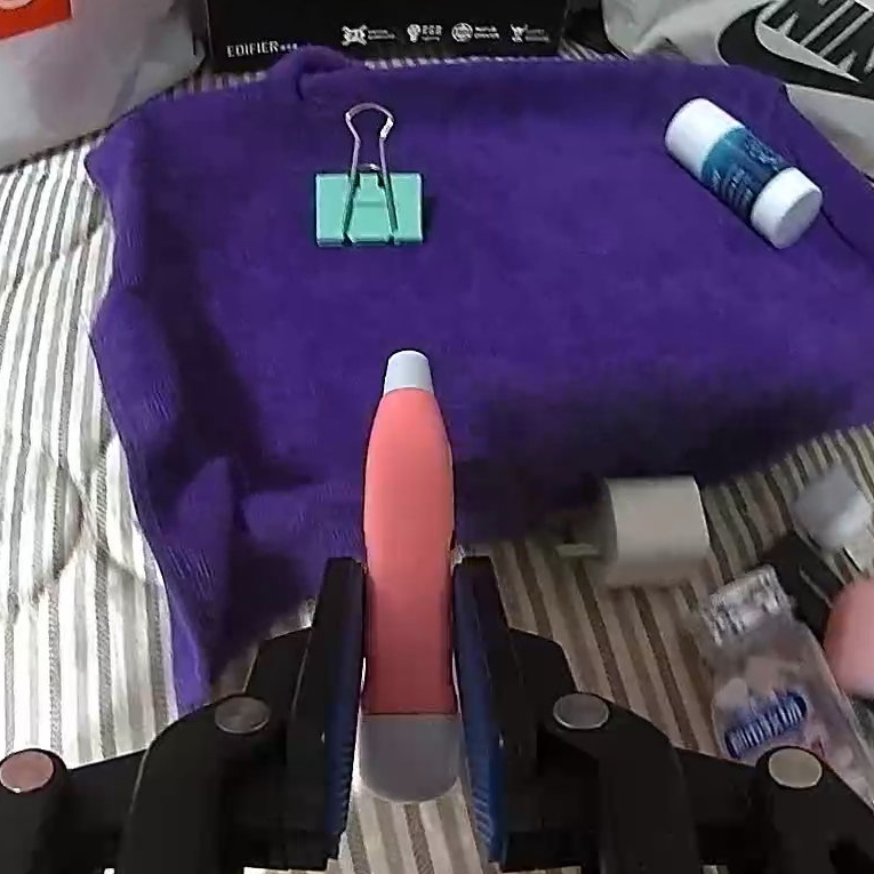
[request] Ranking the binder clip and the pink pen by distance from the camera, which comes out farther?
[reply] The binder clip.
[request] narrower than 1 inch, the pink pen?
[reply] Yes.
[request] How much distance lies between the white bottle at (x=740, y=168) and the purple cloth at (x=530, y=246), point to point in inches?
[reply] 4.3 inches.
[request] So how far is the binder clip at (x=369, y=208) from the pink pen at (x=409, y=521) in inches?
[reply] 6.9 inches.
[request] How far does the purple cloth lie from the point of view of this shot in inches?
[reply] 11.0 inches.
